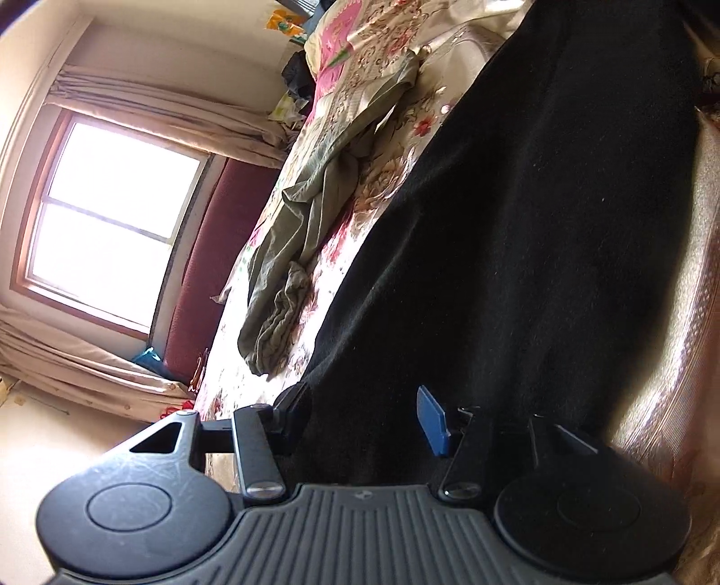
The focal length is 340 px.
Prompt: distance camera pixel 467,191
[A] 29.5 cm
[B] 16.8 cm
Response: [B]

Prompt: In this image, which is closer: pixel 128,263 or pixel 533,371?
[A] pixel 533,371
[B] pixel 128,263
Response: [A]

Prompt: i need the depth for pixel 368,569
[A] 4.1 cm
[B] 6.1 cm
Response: [A]

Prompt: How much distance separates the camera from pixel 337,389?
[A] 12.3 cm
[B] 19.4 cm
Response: [B]

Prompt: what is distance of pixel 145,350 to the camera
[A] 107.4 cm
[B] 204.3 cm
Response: [B]

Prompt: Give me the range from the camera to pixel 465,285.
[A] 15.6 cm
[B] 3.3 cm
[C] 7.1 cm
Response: [A]

